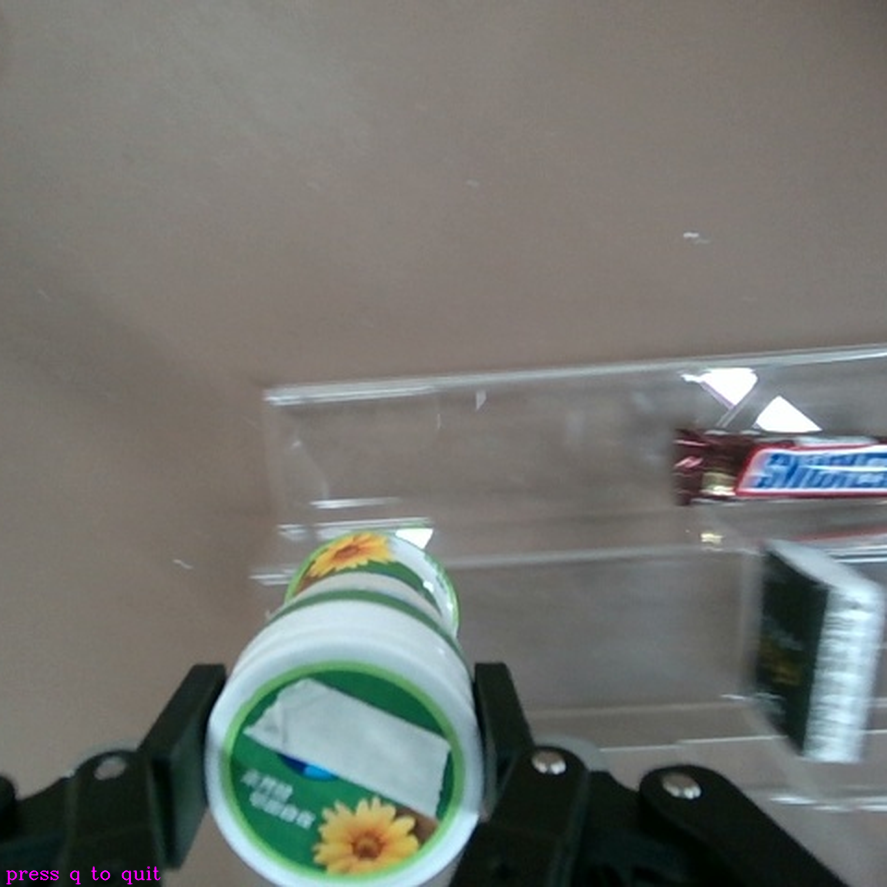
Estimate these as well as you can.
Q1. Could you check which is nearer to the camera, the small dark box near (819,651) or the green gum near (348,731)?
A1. green gum

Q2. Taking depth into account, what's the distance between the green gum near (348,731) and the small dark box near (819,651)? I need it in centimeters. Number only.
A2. 22.7

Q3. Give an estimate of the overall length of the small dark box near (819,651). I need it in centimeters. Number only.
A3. 8.2

